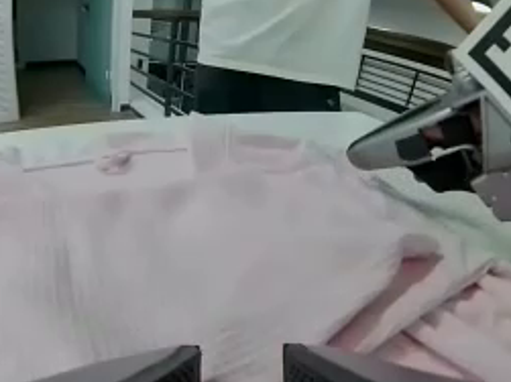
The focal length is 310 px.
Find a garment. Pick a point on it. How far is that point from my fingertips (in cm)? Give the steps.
Where the fingertips would meet: pixel (262, 345), depth: about 11.0 cm
Garment: pixel (224, 92), depth: about 73.6 cm
Forward = object depth - fingertip depth = 73.6 - 11.0 = 62.6 cm
Right of the fingertips: about -5.0 cm
Down from the fingertips: about -33.6 cm
Distance = sqrt(forward^2 + right^2 + down^2) = sqrt(62.6^2 + (-5.0)^2 + (-33.6)^2) = 71.2 cm
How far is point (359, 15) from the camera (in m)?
0.655
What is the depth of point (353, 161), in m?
0.267
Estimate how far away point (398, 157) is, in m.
0.235
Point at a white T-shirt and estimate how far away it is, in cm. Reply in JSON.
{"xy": [284, 15], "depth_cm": 62.9}
